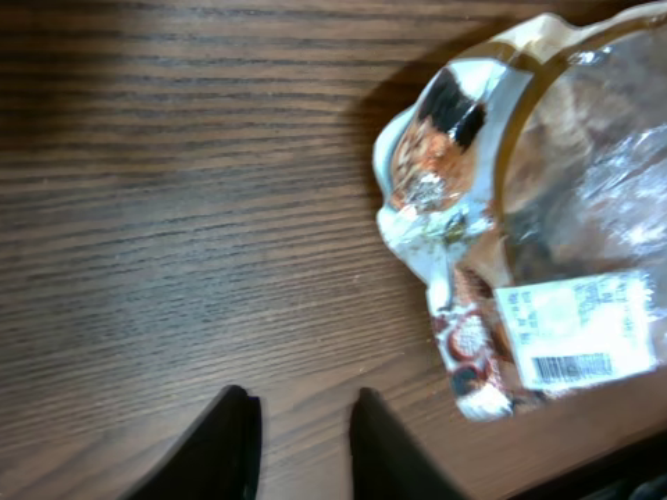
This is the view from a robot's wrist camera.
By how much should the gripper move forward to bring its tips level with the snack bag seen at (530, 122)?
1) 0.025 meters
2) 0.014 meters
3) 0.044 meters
3
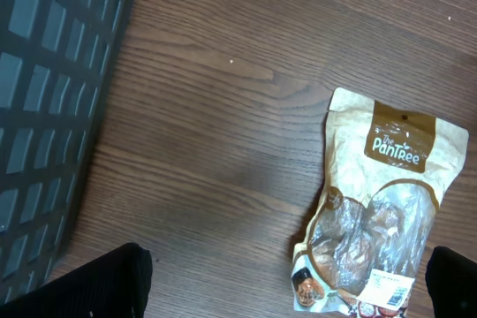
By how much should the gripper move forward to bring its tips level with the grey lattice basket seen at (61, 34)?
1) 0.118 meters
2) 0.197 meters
1
